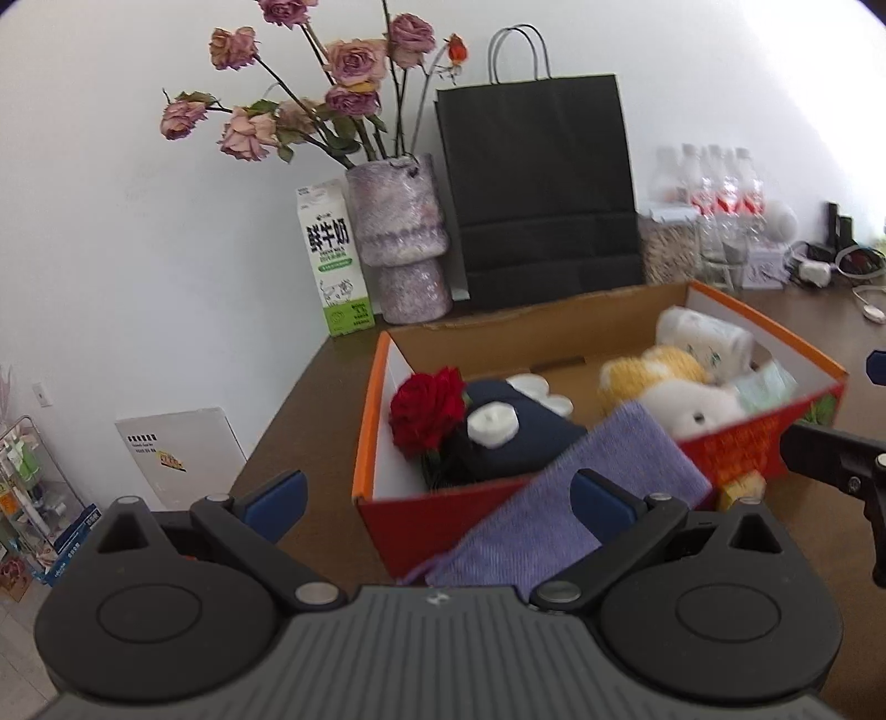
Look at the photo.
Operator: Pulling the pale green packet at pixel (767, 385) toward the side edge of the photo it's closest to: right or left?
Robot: right
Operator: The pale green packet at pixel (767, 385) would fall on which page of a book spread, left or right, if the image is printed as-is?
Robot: right
